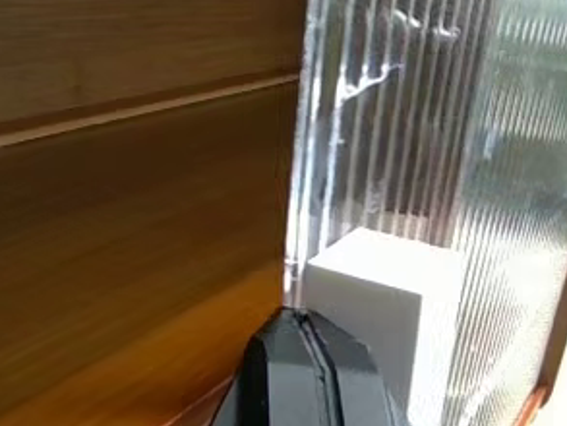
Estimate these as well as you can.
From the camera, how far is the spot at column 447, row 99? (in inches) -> 5.1 inches.
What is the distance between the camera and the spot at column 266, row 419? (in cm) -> 7.7 centimeters.
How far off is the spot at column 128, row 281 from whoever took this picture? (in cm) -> 24.2 centimeters.
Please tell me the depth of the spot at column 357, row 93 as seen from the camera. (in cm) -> 10.6 centimeters.
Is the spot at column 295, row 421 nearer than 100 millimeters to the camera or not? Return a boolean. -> True
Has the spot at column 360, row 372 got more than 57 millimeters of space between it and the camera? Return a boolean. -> True
